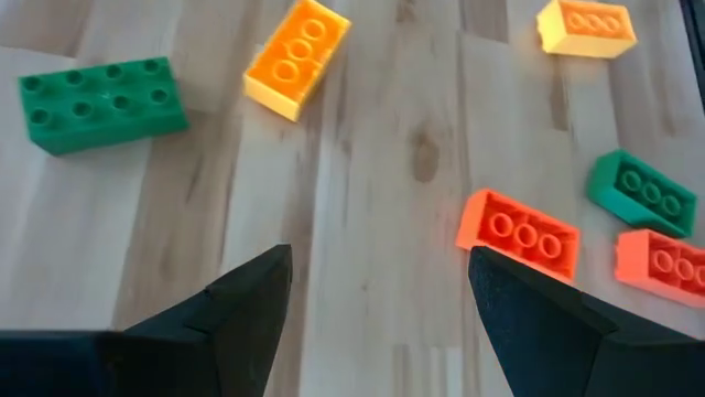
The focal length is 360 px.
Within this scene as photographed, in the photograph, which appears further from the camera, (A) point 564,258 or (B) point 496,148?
(B) point 496,148

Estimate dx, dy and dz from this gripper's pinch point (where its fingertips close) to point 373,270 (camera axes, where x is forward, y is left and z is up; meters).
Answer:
(0.085, 0.000, -0.019)

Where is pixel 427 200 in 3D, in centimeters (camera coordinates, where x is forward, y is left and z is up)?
(21.2, -4.3, 0.1)

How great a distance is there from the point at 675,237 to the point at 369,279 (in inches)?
8.06

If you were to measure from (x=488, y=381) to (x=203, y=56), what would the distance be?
24.2 centimetres

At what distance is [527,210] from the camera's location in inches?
7.95

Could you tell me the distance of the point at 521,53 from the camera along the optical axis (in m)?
0.258

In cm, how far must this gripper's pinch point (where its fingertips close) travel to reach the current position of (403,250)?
9.4

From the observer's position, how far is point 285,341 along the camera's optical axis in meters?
0.176

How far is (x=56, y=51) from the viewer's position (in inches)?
7.19

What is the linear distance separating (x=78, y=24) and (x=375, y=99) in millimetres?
166

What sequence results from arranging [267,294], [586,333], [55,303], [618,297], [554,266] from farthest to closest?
[618,297], [554,266], [55,303], [267,294], [586,333]

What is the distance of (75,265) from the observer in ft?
0.533

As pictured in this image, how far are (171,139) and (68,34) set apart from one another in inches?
3.06

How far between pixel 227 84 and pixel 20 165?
10.5cm

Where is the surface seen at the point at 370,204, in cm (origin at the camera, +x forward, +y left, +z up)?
(20.3, -0.9, -0.2)

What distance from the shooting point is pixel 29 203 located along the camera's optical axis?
164 mm

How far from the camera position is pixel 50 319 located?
0.156 meters

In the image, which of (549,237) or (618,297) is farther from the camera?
(618,297)

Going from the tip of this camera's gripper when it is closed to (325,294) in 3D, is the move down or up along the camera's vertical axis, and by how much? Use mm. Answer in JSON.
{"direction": "down", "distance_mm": 29}

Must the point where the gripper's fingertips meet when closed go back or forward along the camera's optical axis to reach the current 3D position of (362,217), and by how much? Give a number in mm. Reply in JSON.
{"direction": "forward", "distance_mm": 91}

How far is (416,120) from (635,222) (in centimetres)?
16.0

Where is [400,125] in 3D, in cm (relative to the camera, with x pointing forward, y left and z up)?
(22.0, -2.8, 4.7)

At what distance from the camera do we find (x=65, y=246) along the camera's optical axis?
163 millimetres

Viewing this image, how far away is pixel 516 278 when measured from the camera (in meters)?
0.082

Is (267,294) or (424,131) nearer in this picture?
(267,294)

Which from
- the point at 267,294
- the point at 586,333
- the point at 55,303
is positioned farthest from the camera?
the point at 55,303
